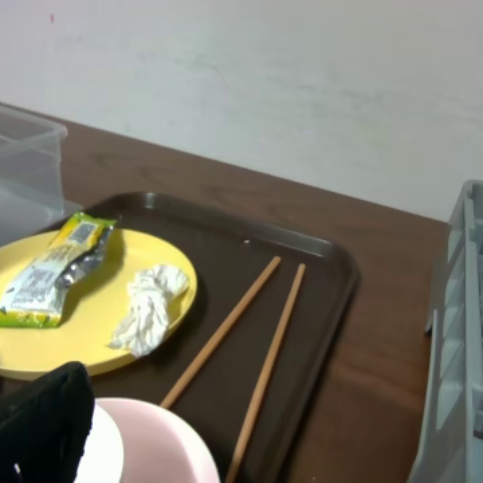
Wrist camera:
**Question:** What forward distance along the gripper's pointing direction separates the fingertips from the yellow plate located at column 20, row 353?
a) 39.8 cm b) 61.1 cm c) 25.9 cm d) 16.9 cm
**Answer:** d)

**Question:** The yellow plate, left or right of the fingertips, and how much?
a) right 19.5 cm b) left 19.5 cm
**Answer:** b)

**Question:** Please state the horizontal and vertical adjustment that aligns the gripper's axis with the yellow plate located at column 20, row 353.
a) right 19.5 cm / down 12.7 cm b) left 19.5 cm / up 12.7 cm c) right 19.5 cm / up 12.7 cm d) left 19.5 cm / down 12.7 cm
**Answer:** d)

